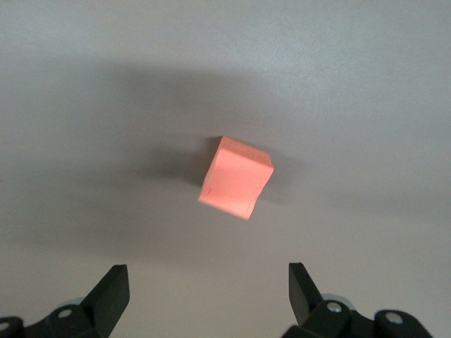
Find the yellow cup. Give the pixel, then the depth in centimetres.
No yellow cup in view, so I can't say.
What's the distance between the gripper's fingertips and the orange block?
13.4 cm
